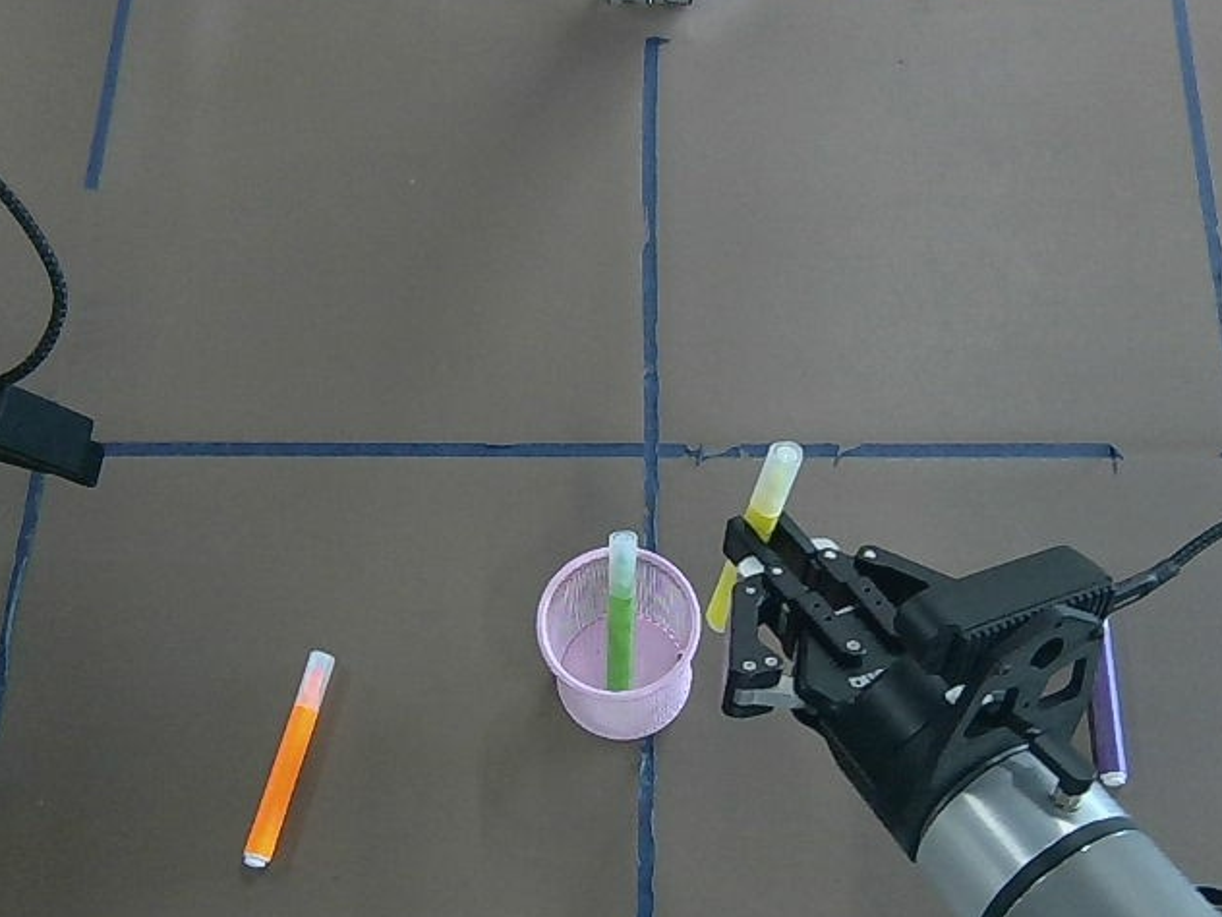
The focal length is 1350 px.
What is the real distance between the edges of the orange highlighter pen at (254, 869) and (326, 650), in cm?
13.7
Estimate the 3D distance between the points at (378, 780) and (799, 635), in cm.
34.2
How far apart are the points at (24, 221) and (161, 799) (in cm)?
44.6
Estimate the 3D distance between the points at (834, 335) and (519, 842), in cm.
40.6
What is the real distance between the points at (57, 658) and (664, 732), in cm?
38.2
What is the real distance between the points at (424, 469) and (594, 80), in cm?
34.0
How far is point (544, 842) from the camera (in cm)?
80.4
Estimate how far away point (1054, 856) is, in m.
0.482
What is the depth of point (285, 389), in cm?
91.2
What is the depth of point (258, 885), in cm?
79.3
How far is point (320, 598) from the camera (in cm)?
85.8
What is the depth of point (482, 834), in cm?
80.7
